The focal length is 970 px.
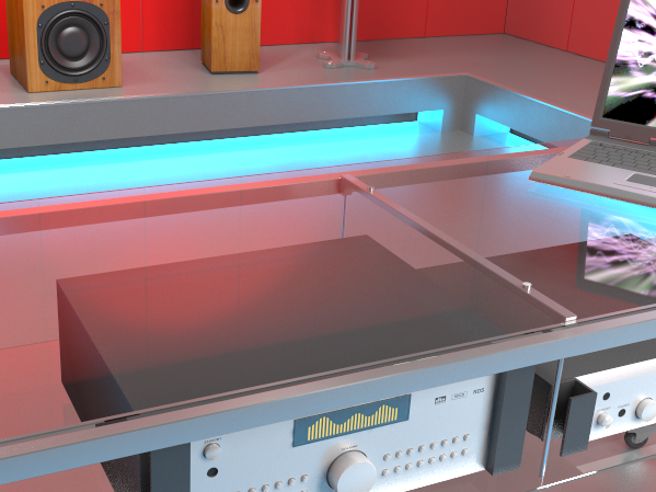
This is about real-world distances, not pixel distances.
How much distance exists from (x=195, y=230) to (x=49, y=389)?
394mm

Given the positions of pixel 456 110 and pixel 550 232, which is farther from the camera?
pixel 456 110

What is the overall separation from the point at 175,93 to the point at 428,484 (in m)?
2.78

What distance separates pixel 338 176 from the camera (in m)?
1.42

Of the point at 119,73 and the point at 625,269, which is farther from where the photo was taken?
the point at 119,73

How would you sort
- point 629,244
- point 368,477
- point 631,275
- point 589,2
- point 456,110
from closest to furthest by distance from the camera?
point 368,477
point 631,275
point 629,244
point 456,110
point 589,2

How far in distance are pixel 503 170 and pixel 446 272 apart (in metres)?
0.42

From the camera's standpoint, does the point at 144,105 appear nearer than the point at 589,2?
Yes

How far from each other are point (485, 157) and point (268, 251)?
53 centimetres

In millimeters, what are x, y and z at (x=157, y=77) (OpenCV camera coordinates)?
(-689, -680, 3875)

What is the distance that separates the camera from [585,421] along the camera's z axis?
3.71ft

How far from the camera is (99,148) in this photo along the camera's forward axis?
3.76 m

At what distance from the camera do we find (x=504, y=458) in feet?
3.57

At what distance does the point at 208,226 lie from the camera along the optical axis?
121cm

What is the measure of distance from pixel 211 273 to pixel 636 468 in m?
1.26

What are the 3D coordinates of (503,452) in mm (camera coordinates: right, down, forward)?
(192, 226, 1083)

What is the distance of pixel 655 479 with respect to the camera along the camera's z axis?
1.96 m

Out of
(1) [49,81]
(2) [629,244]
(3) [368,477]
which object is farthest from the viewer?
(1) [49,81]

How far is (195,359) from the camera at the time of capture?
90 centimetres

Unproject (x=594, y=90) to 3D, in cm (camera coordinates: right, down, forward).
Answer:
(109, -64, 404)

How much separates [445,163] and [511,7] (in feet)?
12.7

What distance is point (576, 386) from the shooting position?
115cm

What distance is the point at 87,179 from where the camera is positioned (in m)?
3.44
